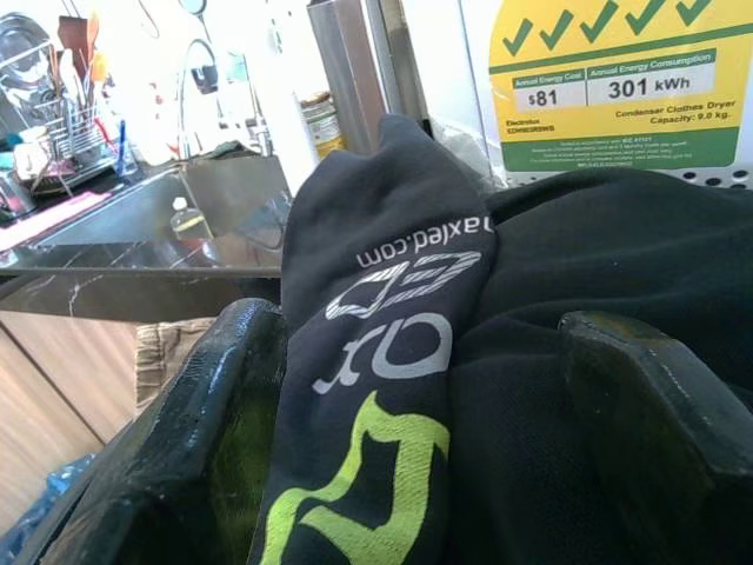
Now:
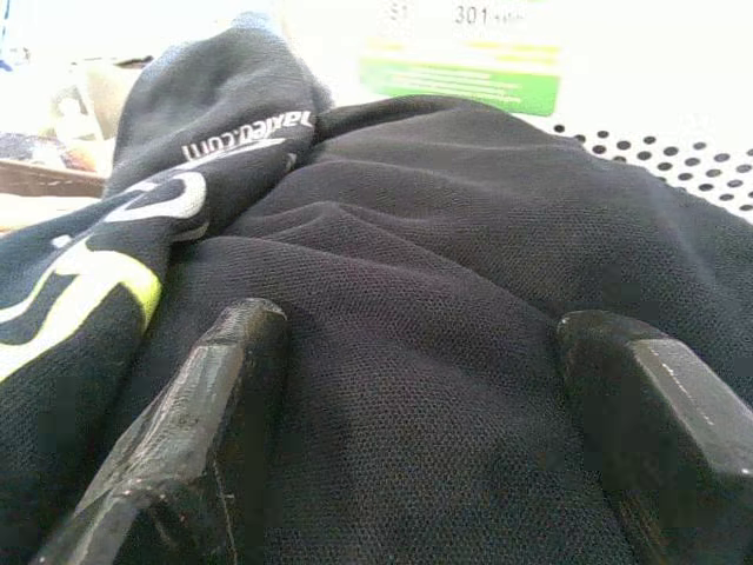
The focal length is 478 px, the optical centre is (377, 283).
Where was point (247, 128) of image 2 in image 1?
[421, 234]
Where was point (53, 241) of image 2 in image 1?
[313, 388]
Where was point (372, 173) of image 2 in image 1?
[579, 270]
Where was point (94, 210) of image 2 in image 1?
[329, 345]
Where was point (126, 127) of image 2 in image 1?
[292, 239]
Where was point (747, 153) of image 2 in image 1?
out of view
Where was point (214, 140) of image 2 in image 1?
[386, 247]
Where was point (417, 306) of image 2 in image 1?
hidden
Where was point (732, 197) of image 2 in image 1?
out of view
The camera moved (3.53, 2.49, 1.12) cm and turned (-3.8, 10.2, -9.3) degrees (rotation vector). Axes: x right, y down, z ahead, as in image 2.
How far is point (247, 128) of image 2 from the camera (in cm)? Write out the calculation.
Match in image 1: (421, 234)
Lens distortion: small
With the camera's turn undone = (421, 234) rotated by (3.8, -10.2, 9.3) degrees = (346, 203)
Shift in x = 346 - 247 = 99 px
Pixels from centre = 346 - 377 = -31 px
Depth = (focal length × move right - pixels from centre × move ahead) / shift = (478 × 3.53 - (-31) × 1.12) / 99 = (1687.34 - (-34.72)) / 99 = 1722.06 / 99 = 17.4 cm
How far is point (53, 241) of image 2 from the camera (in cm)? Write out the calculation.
Match in image 1: (313, 388)
Lens distortion: small
With the camera's turn undone = (313, 388) rotated by (3.8, -10.2, 9.3) degrees = (211, 340)
Shift in x = 211 - 53 = 158 px
Pixels from centre = 211 - 377 = -166 px
Depth = (focal length × move right - pixels from centre × move ahead) / shift = (478 × 3.53 - (-166) × 1.12) / 158 = (1687.34 - (-185.92)) / 158 = 1873.26 / 158 = 11.9 cm
